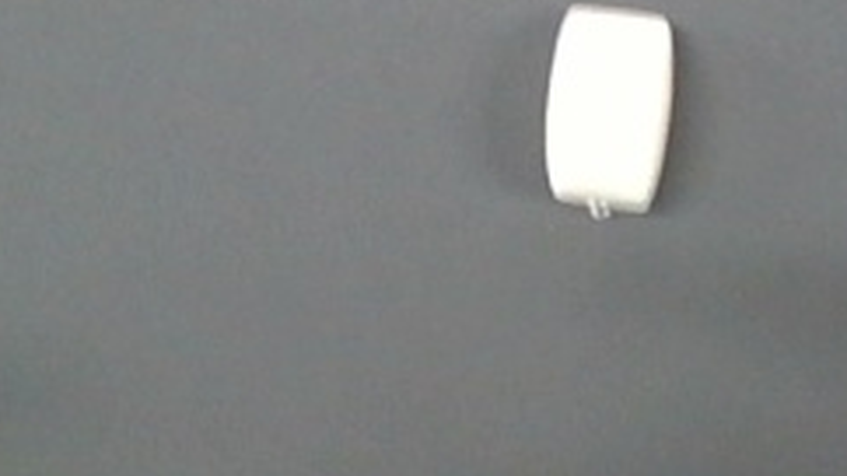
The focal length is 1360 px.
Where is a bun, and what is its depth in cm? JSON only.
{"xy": [614, 110], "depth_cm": 42.6}
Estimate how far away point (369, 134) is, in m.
0.465
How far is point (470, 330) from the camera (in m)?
0.484
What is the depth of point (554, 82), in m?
0.431
